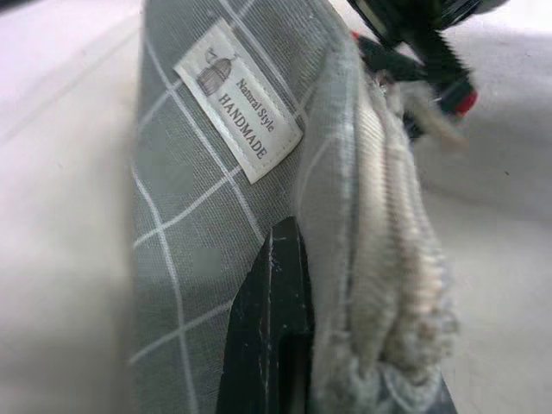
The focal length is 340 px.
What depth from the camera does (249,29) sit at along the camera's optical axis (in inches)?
4.38

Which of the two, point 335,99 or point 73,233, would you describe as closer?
point 335,99

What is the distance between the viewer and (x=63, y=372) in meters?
0.108

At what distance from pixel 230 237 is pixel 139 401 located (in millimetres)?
56

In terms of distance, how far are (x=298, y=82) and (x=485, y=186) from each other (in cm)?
12.6

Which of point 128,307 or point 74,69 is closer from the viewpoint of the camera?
point 128,307

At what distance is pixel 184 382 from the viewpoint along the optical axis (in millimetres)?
97

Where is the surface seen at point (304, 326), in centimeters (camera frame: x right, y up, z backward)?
(0.5, -2.1, -6.0)

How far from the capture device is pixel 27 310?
12.0cm

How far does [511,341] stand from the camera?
12.4cm

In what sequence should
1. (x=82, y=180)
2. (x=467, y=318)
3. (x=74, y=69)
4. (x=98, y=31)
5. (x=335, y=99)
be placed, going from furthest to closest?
1. (x=98, y=31)
2. (x=74, y=69)
3. (x=82, y=180)
4. (x=467, y=318)
5. (x=335, y=99)

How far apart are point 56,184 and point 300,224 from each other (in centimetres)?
13.6

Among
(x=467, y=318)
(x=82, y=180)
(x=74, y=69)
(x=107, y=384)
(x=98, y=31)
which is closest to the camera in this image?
(x=107, y=384)

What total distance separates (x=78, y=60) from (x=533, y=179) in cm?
28.2

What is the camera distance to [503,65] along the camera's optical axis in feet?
0.833

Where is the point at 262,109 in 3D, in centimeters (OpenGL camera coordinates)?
(-0.4, 3.2, -11.0)

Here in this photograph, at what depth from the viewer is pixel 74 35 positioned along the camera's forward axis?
0.790 ft

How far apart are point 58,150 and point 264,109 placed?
0.124m

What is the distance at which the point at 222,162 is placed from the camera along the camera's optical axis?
0.116 meters

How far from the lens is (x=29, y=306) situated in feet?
0.396

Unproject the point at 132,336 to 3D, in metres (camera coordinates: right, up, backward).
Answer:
(-0.048, -0.043, -0.113)

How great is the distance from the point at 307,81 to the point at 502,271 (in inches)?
4.59

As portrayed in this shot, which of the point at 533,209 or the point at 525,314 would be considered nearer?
the point at 525,314
